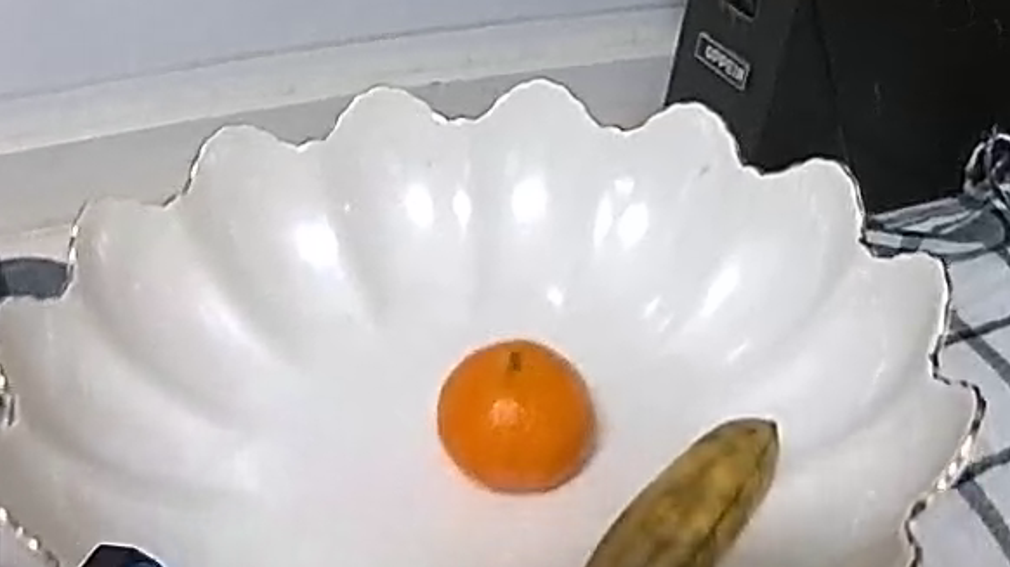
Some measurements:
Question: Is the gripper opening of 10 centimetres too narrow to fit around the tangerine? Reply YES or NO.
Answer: NO

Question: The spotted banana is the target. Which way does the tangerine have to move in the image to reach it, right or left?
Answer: right

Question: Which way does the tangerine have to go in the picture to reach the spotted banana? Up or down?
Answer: down

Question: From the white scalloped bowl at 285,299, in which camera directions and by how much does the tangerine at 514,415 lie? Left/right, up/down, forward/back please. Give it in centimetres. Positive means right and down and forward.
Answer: [9.1, 2.9, -7.3]

